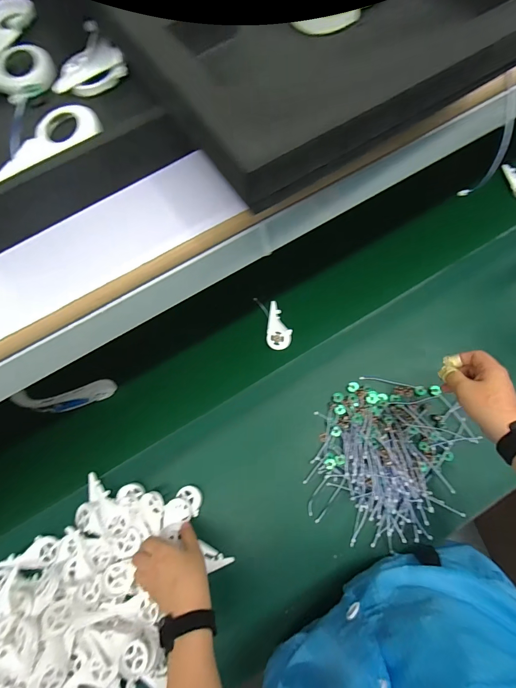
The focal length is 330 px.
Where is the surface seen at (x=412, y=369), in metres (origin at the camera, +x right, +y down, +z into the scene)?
(0.306, 0.050, 0.655)

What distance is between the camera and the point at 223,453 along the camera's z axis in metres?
0.61

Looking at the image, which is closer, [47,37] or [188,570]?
[47,37]

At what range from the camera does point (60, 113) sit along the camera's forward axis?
0.800 ft

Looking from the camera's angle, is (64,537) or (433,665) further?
(64,537)

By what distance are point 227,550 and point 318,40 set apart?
0.65m

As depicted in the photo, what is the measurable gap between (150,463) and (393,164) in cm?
59.2

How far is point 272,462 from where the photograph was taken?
1.944 ft

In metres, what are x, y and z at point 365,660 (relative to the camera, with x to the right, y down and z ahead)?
(0.095, 0.278, 0.291)

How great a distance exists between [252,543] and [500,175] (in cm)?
96.4

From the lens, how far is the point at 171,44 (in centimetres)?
18.9

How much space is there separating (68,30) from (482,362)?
23.33 inches

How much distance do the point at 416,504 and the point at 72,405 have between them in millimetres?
644

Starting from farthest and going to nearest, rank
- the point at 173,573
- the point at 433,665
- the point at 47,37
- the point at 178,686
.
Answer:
the point at 173,573
the point at 178,686
the point at 47,37
the point at 433,665

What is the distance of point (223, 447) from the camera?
0.61 metres

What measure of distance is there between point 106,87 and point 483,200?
86.7cm

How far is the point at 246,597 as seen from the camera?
0.52 metres

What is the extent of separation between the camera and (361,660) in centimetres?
29.6

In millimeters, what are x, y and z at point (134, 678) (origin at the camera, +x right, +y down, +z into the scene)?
(-181, 490, 484)

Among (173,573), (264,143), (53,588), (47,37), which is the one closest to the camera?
(264,143)

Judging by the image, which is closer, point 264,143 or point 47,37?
point 264,143

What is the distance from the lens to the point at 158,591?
450 mm

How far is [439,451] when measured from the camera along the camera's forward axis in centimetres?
58.1
